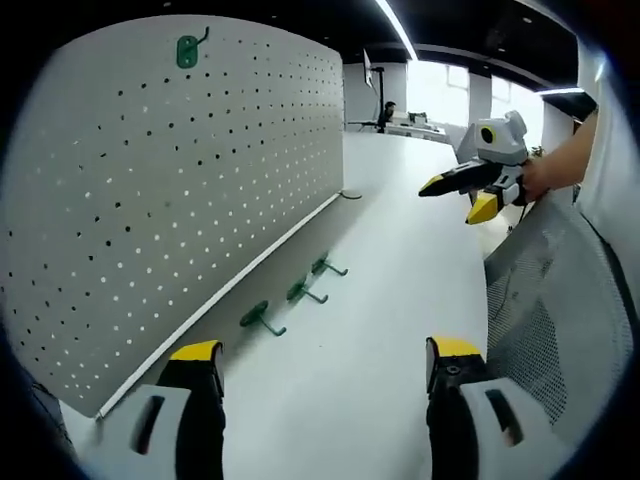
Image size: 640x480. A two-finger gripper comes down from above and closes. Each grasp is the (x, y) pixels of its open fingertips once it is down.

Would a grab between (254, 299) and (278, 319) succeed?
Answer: Yes

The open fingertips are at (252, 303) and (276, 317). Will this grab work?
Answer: Yes

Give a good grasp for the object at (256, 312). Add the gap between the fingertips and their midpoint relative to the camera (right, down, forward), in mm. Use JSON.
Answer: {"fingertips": [[244, 308], [264, 325]], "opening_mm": 40, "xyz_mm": [-85, 89, 242]}

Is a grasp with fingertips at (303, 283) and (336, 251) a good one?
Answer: No

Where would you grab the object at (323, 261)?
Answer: [[312, 258], [327, 273]]

